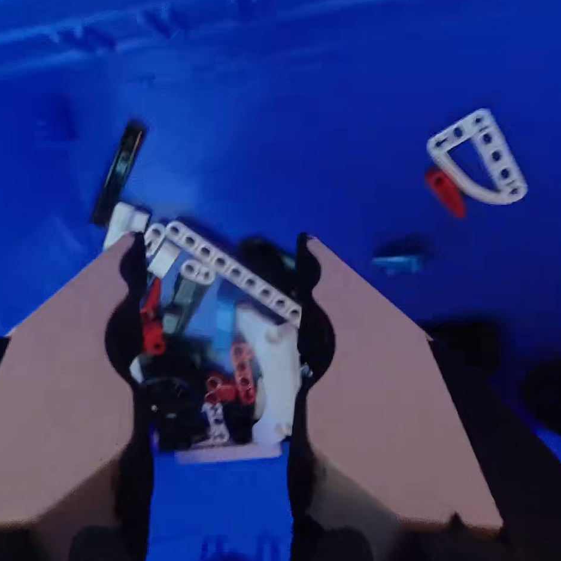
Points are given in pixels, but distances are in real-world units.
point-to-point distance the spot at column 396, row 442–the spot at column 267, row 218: 5.7 inches.
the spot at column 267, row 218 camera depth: 8.3 inches.
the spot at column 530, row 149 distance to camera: 8.0 inches.
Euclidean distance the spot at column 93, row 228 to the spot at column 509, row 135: 6.9 inches.
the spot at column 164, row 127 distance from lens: 7.7 inches.
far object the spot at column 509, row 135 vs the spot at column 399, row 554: The spot at column 509, row 135.
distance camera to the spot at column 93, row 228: 8.2 inches.
